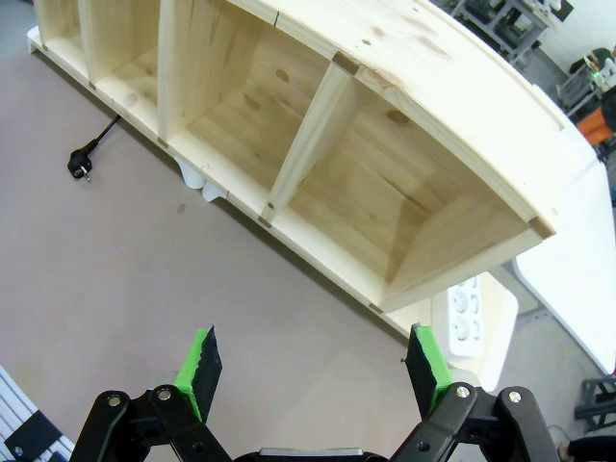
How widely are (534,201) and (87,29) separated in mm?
564

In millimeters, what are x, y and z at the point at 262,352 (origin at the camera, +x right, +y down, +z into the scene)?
(-62, 152, 451)

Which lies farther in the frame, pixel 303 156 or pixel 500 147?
pixel 303 156

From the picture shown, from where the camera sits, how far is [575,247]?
859 millimetres

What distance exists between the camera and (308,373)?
18.07 inches

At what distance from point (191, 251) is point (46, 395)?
293mm

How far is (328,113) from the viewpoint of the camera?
272 millimetres

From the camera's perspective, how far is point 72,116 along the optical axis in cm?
48.5

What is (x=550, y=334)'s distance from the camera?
6.210ft

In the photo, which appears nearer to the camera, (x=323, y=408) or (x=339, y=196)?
(x=323, y=408)

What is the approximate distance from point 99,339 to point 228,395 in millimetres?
185

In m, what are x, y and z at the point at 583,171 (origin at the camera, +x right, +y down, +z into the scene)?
(1.171, -0.290, 1.127)

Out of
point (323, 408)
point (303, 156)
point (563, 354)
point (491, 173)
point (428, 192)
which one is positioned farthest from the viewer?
point (563, 354)

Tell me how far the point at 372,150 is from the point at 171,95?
295 millimetres

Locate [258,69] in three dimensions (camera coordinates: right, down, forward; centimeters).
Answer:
(-7.8, -26.8, 49.9)

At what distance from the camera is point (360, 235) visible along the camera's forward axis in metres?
0.49

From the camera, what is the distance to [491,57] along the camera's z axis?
1.002 feet

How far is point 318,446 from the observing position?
420 mm

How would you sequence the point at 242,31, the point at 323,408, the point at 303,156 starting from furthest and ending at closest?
the point at 323,408
the point at 242,31
the point at 303,156

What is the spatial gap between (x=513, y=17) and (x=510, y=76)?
10.322ft

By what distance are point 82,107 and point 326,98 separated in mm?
498

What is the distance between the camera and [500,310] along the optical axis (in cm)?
55.0

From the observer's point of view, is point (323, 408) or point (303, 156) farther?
point (323, 408)
